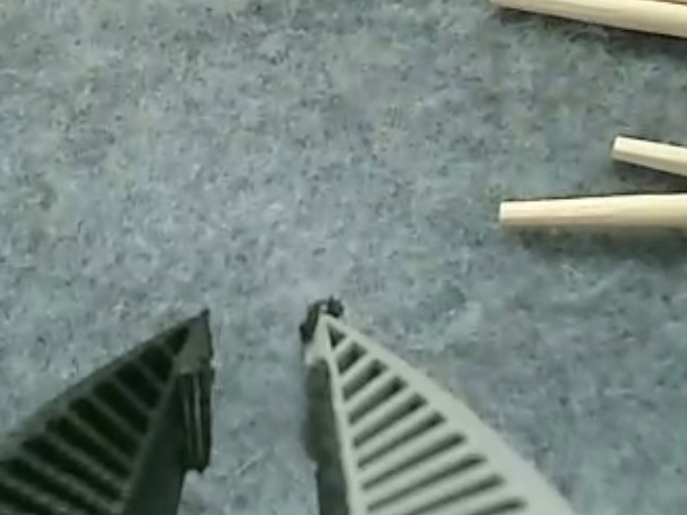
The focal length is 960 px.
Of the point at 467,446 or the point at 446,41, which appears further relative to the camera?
the point at 446,41

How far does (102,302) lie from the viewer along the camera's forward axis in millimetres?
185

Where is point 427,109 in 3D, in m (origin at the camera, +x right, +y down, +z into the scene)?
(0.016, -0.028, 0.183)

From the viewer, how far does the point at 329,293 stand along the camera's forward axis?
176 mm

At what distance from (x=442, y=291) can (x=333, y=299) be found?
1.9 cm

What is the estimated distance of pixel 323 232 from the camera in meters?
0.180

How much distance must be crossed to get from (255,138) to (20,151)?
0.054 metres

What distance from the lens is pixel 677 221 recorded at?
0.538 feet

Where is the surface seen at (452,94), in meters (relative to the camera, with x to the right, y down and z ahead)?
(0.021, -0.031, 0.183)

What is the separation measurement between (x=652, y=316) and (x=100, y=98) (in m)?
0.117

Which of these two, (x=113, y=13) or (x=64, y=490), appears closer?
(x=64, y=490)

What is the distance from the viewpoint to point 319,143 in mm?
186

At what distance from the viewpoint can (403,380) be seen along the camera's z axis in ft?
0.387

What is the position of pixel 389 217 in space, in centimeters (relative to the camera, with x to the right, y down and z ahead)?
(0.8, -0.7, 17.8)

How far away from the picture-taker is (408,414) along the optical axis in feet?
0.371

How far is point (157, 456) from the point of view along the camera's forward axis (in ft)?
0.361

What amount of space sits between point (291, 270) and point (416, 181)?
0.028 m

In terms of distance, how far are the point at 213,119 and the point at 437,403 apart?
0.099 meters

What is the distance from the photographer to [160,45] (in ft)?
0.661

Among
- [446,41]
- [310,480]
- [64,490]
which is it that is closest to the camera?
[64,490]

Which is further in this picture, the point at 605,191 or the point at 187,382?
the point at 605,191

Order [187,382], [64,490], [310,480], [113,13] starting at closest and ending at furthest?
[64,490] < [187,382] < [310,480] < [113,13]

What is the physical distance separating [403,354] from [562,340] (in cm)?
2.6
